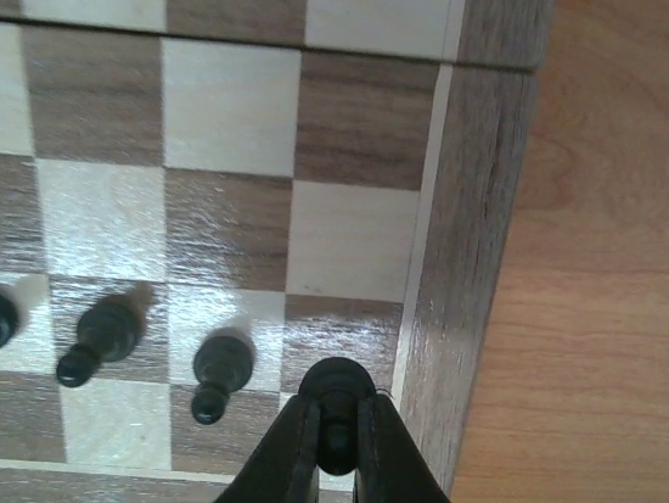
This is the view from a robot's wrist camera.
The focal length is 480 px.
(1) Quick one: depth of the spot at pixel [420, 140]? Write numbers in words.
Solution: Four inches.
(2) how far is it the spot at pixel [15, 358] to the spot at pixel [420, 140]
Write numbers in words.
Solution: Five inches.
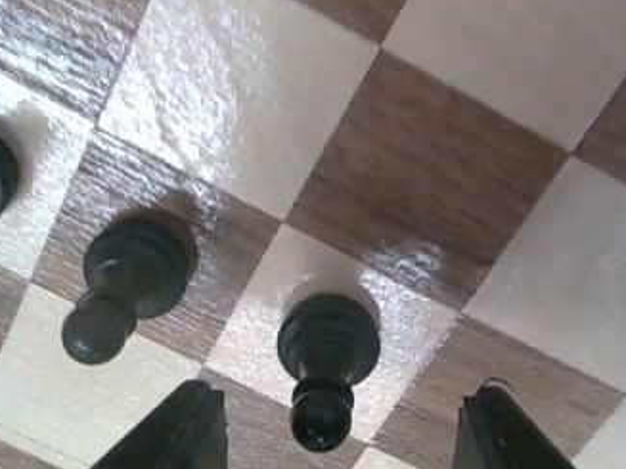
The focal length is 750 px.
(3) Quick one: depth of the spot at pixel [406, 64]? Write numbers in words.
Solution: Four inches.
(4) how far is it the spot at pixel [567, 60] to the spot at pixel [228, 131]
Write numbers in words.
Solution: Two inches.
